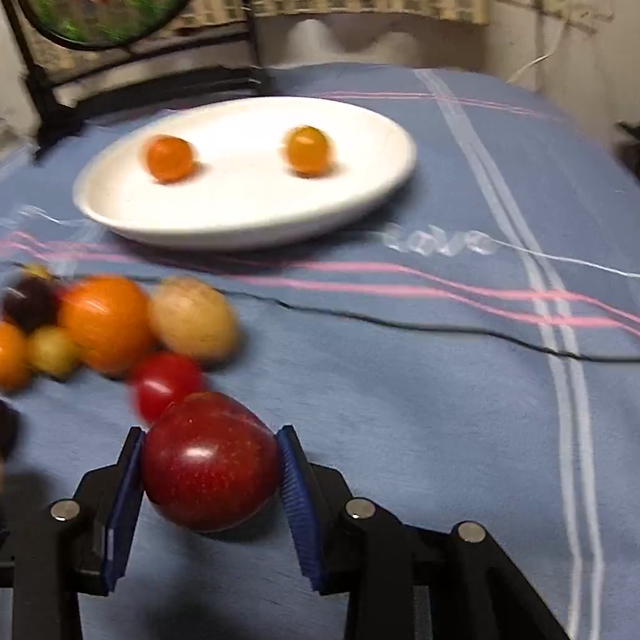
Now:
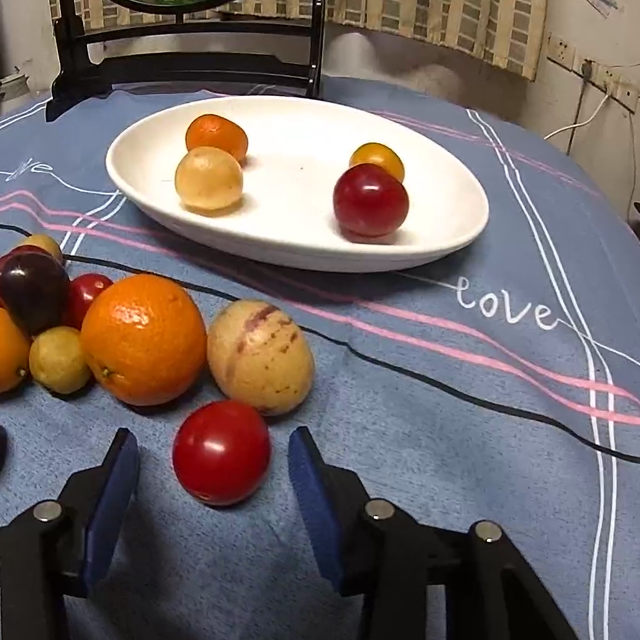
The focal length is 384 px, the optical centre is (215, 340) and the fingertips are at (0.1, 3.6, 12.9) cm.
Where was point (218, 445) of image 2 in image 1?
[155, 383]
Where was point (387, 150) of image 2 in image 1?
[310, 129]
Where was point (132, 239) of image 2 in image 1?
[109, 254]
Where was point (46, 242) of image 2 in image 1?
[39, 269]
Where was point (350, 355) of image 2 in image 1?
[280, 307]
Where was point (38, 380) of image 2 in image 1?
[40, 370]
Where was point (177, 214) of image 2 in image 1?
[137, 227]
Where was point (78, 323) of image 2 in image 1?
[65, 322]
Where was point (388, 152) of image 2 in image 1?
[310, 130]
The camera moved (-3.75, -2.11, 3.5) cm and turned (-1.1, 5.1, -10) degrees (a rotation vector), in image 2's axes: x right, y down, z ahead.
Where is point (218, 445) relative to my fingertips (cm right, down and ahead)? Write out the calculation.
Same point in image 1: (155, 383)
Lens distortion: small
Without the rotation = (155, 383) rotated by (1.1, -5.1, 10) degrees = (114, 362)
Disparity in x = 114 - 218 = -104 px
Pixels from centre = 114 - 215 = -101 px
Depth = (focal length * move right - pixels from centre * move ahead) / disparity = (384 * (-3.75) - (-101) * 3.5) / (-104) = (-1440 - (-353.5)) / (-104) = -1086.5 / (-104) = 10.4 cm
Right of the camera = (x - centre x) * depth / focal length = (218 - 215) * 10.4 / 384 = 0.1 cm
Down from the camera = (y - centre y) * depth / focal length = (445 - 340) * 10.4 / 384 = 2.8 cm
From the fingertips = (right, down, depth) - fingertips = (0.1, 2.8, 10.4) - (0.1, 3.6, 12.9) = (0.0, -0.8, -2.5) cm
Would the fingertips close on that exact spot? maybe
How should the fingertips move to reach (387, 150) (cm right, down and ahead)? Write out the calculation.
Same point in image 1: (310, 129)
Lens distortion: too large to triangulate
Estimated depth ≈ 20.6 cm
Right of the camera ≈ 11.0 cm
Down from the camera ≈ -12.2 cm
From the fingertips = (right, down, depth) - fingertips = (11.0, -12.2, 20.6) - (0.1, 3.6, 12.9) = (10.9, -15.8, 7.7) cm
Would the fingertips close on that exact spot? no
